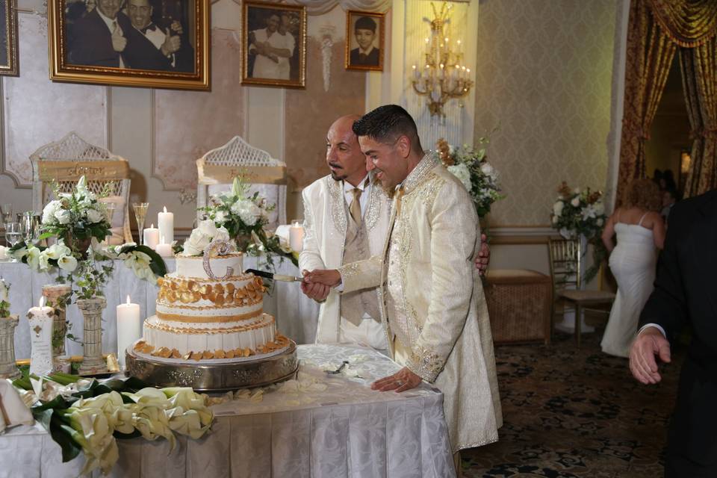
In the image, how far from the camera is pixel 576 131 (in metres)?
8.11

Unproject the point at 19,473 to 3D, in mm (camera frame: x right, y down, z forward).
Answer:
(-871, 604, 1772)

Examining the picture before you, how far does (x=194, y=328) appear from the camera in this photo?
7.30ft

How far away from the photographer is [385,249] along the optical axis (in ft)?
9.07

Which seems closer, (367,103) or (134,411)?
(134,411)

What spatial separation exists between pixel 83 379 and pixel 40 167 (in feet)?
13.6

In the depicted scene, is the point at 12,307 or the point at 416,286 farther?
the point at 12,307

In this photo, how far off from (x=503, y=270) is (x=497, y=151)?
135cm

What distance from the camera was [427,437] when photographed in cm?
213

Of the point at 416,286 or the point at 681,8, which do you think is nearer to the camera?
the point at 416,286

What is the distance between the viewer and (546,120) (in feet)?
26.1

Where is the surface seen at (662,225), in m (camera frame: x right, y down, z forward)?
(3.04, -0.14, 6.89)

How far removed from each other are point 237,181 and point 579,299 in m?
4.51

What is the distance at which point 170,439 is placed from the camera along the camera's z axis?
1812 mm

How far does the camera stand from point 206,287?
2260 millimetres

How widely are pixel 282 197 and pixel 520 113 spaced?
310 cm

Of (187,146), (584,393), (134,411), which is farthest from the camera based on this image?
(187,146)

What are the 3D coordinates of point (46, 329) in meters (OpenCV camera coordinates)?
(-1.14, 0.33, 2.52)

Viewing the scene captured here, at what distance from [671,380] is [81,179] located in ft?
16.9

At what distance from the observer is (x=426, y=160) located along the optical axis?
2.63 meters

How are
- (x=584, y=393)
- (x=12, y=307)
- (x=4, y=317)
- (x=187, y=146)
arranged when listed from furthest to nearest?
(x=187, y=146)
(x=584, y=393)
(x=12, y=307)
(x=4, y=317)

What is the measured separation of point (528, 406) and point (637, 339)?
11.7 feet

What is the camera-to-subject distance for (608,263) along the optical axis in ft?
25.4
